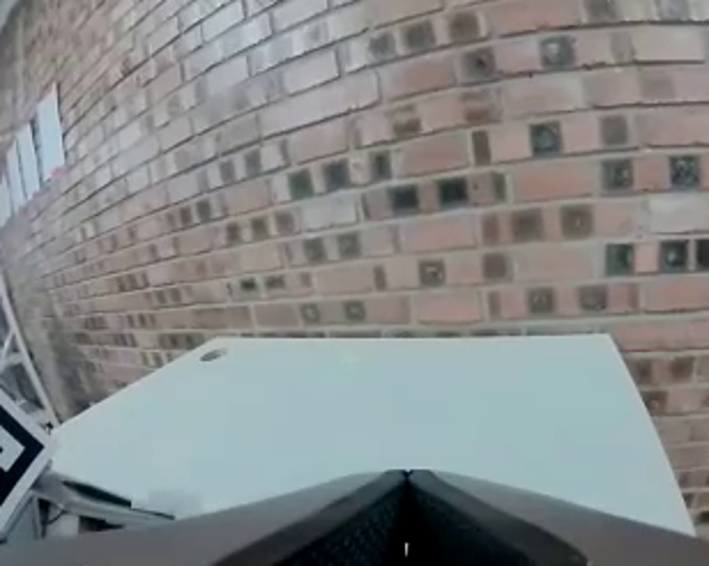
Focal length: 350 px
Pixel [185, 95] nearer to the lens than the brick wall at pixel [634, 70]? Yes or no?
no
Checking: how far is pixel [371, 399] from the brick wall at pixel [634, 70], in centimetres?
57 centimetres
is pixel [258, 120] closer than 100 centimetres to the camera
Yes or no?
yes
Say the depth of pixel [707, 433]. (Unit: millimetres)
377 millimetres
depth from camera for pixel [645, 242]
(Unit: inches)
15 inches
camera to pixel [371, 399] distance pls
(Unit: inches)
17 inches
